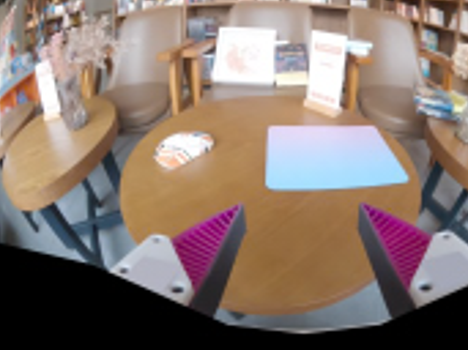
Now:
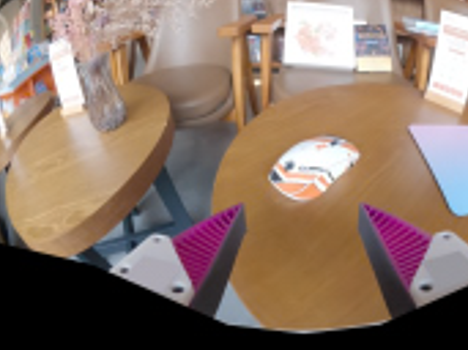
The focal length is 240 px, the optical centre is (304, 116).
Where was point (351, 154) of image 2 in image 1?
[205, 142]
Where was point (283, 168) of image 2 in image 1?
[159, 147]
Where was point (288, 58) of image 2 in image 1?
[217, 76]
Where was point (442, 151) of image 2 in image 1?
[286, 145]
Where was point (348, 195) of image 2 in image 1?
[197, 168]
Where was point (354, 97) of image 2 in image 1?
[240, 106]
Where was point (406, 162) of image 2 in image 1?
[250, 151]
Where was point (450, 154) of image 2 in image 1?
[293, 147]
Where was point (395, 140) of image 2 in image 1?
[251, 136]
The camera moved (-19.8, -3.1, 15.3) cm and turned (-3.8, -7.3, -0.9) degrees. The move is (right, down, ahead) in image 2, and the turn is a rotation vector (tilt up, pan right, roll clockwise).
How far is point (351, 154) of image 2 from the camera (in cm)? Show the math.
Same point in image 1: (205, 142)
Lens distortion: too large to triangulate
Estimated depth ≈ 31.0 cm
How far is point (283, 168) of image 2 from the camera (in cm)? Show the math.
Same point in image 1: (159, 147)
Lens distortion: too large to triangulate
Estimated depth ≈ 27.6 cm
